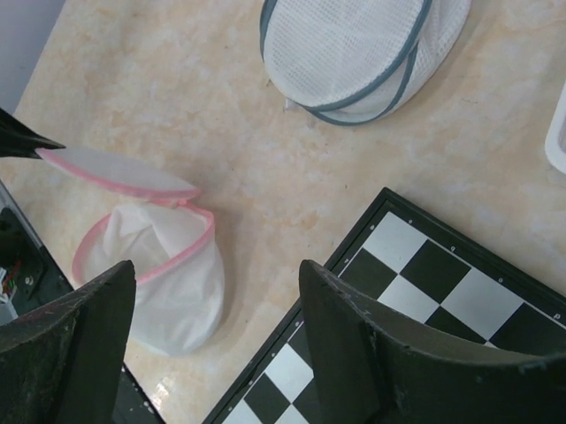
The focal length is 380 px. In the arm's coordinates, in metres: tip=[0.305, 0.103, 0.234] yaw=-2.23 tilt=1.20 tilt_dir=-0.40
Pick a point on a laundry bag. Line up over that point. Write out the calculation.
Laundry bag: at (156, 231)
Going straight down, the gripper lands at: (364, 292)
Gap right in the image ≈ -0.182 m
Gap up in the image ≈ 0.063 m
Image right, in the arm's axes = (cos(yaw), sin(yaw)) = (cos(-2.23), sin(-2.23)) = (-0.612, -0.790)
Image up, in the arm's axes = (-sin(yaw), cos(yaw)) = (0.790, -0.612)
Move = gap right × image right + gap up × image up = -0.182 × (-0.612, -0.790) + 0.063 × (0.790, -0.612) = (0.161, 0.105) m
Goal = tip + move = (0.305, 0.103) + (0.161, 0.105) = (0.466, 0.208) m
Distance to move = √(0.161² + 0.105²) = 0.192 m
Lined up before moving (within 0.02 m)? 0.192 ≥ 0.02, so no
